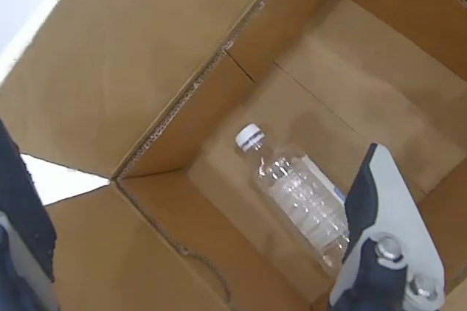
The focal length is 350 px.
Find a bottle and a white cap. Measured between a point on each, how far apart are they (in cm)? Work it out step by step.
Bottle: pixel (288, 176), depth ≈ 37.2 cm
White cap: pixel (251, 133), depth ≈ 38.6 cm
Gap in the image plane ≈ 5.7 cm
Depth gap = 38.6 - 37.2 = 1.4 cm
Straight-line distance = √(gap in the image plane² + depth gap²) = √(5.7² + 1.4²) = 5.9 cm
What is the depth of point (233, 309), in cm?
27.6
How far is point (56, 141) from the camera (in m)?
0.260
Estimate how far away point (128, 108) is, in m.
0.275
